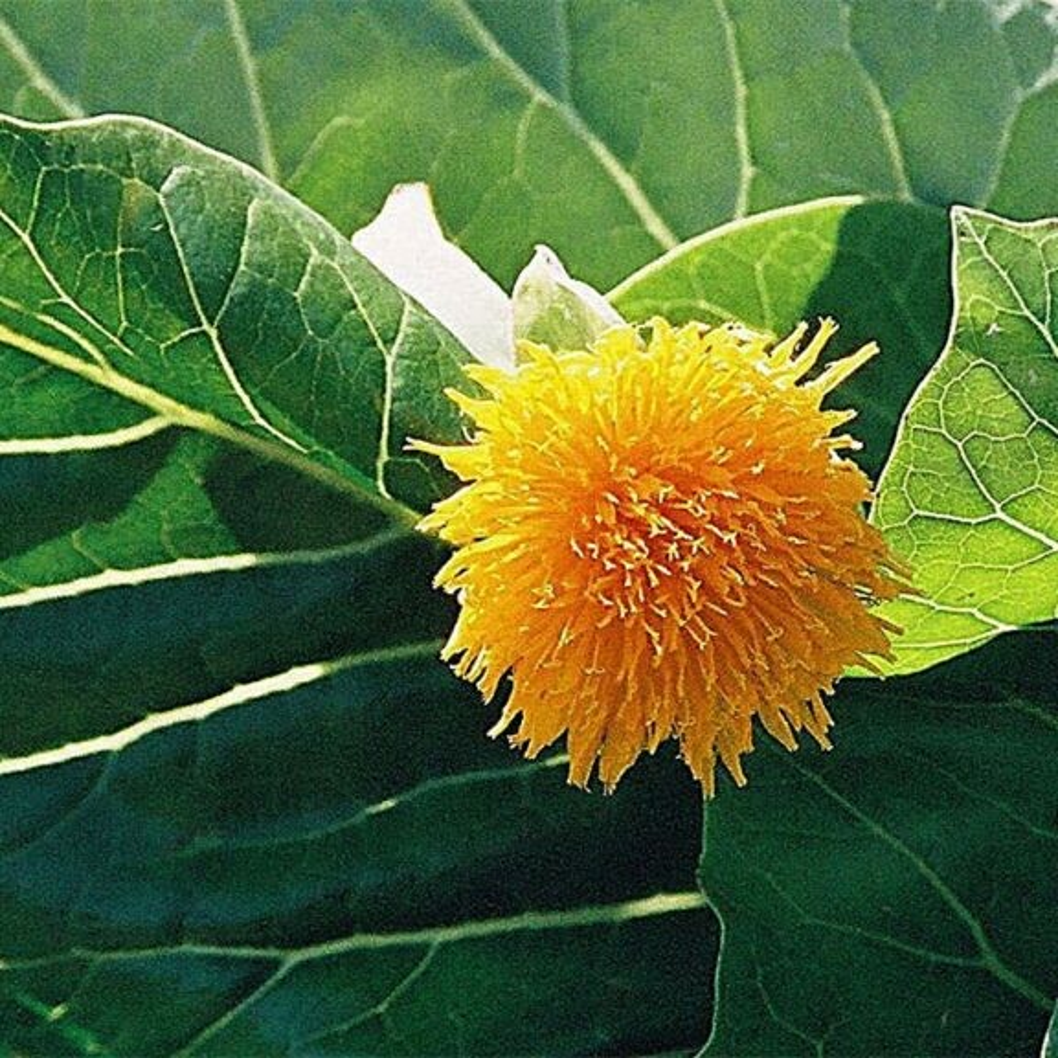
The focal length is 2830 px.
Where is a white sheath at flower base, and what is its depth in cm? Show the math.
Location: (439, 274)
Edge pixels: (382, 206), (513, 368)
Size in pixels = √((513 − 382)² + (368 − 206)²) = 208 px
Real size ≈ 2.3 cm
Distance = focal length × real size / size in pixels = 2830 × 2.3 / 208 = 31.3 cm
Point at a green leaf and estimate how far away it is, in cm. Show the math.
Location: (816, 283)
Edge pixels: (636, 272), (945, 316)
Size in pixels = √((945 − 636)² + (316 − 272)²) = 312 px
Real size ≈ 3.5 cm
Distance = focal length × real size / size in pixels = 2830 × 3.5 / 312 = 31.7 cm
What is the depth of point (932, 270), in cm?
31.4
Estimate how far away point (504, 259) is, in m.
0.333
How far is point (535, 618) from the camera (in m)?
0.264
